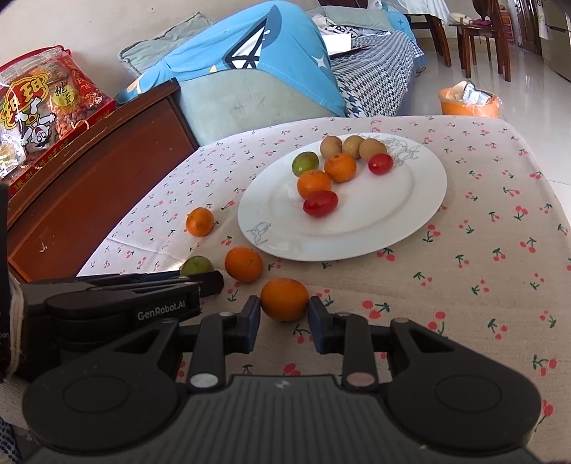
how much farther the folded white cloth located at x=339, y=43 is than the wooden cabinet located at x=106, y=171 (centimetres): 46.3
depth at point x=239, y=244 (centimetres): 24.9
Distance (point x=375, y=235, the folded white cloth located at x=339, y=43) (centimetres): 104.4
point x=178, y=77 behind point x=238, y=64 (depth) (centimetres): 7.4
